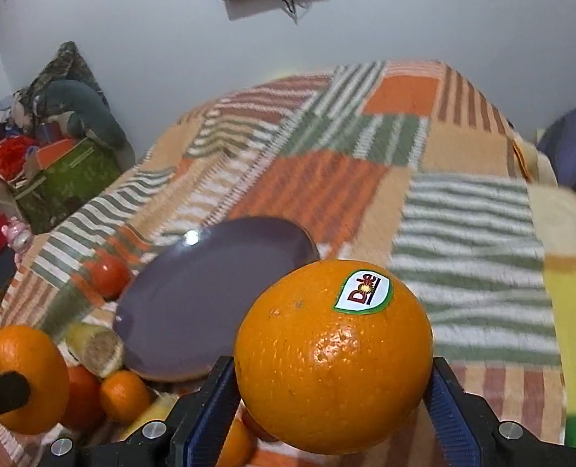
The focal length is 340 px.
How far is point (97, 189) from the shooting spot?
4.886ft

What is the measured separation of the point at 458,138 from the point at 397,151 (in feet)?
0.306

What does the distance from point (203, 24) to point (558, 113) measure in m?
1.558

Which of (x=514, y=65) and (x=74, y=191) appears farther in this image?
(x=74, y=191)

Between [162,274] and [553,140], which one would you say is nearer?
[162,274]

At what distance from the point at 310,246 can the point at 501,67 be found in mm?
1329

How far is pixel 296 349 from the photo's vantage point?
0.277 feet

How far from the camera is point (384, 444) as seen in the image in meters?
0.146

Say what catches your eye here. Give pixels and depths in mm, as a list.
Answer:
- plate (174,312): 278 mm

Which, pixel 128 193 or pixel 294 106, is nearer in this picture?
pixel 128 193

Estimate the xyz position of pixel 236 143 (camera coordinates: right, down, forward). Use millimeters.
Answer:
(-86, -147, 538)

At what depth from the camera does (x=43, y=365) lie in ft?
0.436

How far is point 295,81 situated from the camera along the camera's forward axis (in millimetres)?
654

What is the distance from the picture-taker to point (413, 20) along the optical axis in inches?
41.00

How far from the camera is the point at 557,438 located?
107 millimetres

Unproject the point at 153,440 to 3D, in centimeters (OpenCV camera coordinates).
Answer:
(-3.4, 4.8, 6.6)

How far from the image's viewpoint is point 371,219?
0.985 ft

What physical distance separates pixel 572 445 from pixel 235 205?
15.32 inches
